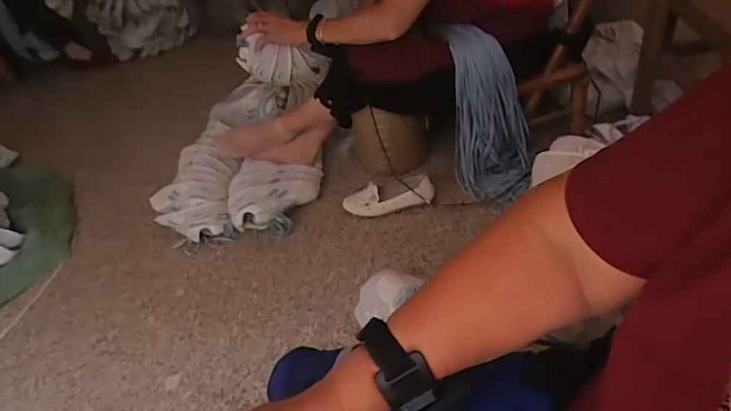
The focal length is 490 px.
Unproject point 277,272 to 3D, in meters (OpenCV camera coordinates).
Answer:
(-0.208, 0.160, 1.181)

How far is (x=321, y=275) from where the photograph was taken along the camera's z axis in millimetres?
1148

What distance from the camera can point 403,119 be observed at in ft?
4.064

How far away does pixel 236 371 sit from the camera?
3.275 ft

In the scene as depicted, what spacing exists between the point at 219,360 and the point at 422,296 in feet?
2.651

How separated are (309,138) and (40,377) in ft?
2.638

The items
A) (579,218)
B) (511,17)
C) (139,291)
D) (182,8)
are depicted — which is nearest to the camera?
(579,218)

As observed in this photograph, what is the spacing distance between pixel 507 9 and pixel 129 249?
1146 millimetres

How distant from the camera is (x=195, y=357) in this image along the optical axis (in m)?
1.050

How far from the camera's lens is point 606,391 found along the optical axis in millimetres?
285

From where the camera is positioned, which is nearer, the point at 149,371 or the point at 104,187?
the point at 149,371

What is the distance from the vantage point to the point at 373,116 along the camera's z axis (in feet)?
4.017

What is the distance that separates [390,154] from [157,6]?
1775 mm

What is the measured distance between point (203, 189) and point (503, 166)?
78.2 cm

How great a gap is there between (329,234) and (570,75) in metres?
0.719

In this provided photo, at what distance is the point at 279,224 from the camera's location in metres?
1.295

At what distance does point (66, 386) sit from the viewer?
1048 millimetres

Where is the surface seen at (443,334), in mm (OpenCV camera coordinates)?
(53, 88, 330)

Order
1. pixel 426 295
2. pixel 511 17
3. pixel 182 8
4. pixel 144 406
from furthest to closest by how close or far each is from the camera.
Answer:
pixel 182 8 > pixel 511 17 > pixel 144 406 > pixel 426 295

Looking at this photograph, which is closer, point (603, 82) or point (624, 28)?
point (603, 82)

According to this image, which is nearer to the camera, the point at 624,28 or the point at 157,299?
the point at 157,299

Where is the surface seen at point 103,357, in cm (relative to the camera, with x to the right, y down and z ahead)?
(-56.3, 32.8, 109.5)

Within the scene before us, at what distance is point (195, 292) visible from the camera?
119.2 centimetres
